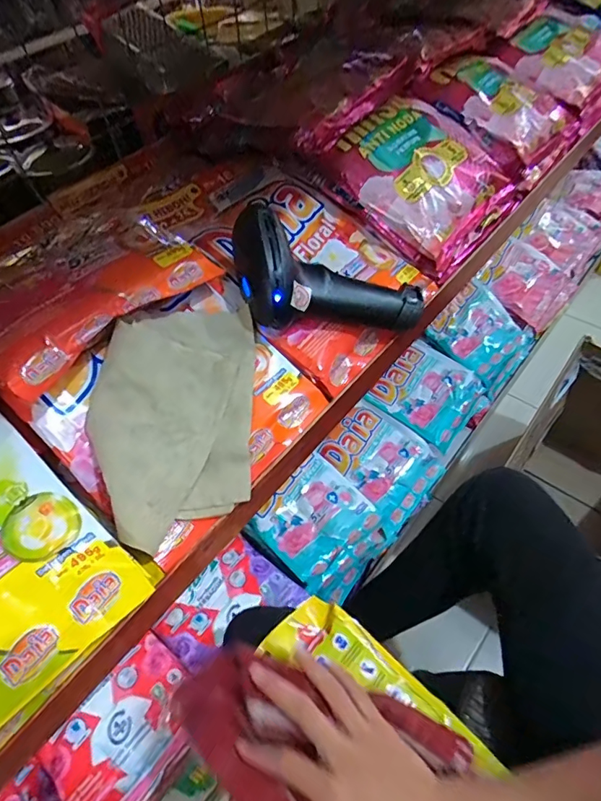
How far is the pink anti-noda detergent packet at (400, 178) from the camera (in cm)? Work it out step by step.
Opposite edges: (353, 125), (482, 243)
Real size ≈ 18.1 cm
Apparent size = √((482 − 353)² + (243 − 125)²) = 175 px
Focal length ≈ 480 px
Depth = focal length × real size / apparent size = 480 × 18.1 / 175 = 49.6 cm
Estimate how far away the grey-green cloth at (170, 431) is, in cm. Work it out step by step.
Opposite edges: (152, 317), (152, 557)
Real size ≈ 17.4 cm
Apparent size = 557 − 317 = 240 px
Depth = focal length × real size / apparent size = 480 × 17.4 / 240 = 34.8 cm
